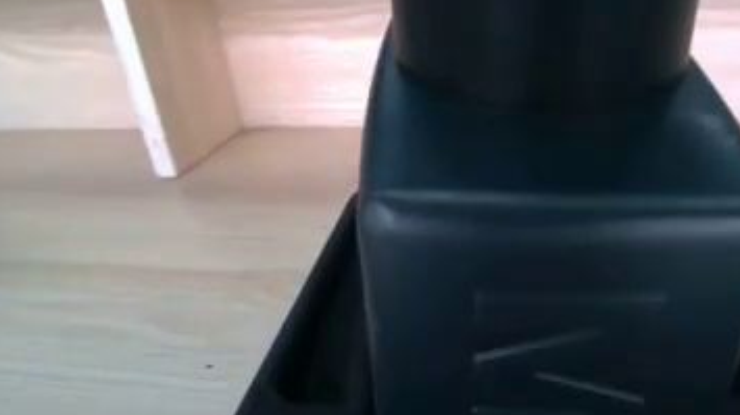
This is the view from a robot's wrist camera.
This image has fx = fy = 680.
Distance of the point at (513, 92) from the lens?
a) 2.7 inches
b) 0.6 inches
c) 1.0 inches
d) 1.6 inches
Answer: a)
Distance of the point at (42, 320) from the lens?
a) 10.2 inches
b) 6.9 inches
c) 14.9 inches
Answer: c)
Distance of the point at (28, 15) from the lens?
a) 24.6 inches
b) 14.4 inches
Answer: a)
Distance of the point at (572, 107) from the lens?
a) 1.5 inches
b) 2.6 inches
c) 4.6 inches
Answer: b)
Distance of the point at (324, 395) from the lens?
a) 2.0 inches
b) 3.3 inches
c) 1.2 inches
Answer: b)
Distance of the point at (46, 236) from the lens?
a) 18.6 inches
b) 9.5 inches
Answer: a)
